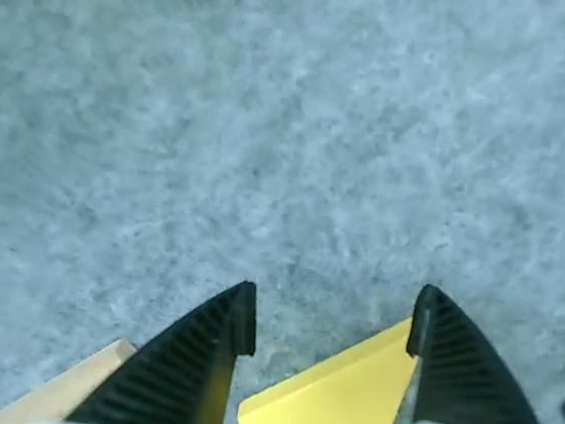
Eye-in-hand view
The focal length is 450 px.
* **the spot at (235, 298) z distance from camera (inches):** 4
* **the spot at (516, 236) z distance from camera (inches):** 5
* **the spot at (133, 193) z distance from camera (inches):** 5
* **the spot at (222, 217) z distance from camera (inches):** 5
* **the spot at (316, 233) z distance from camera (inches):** 5
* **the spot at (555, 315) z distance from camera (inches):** 5
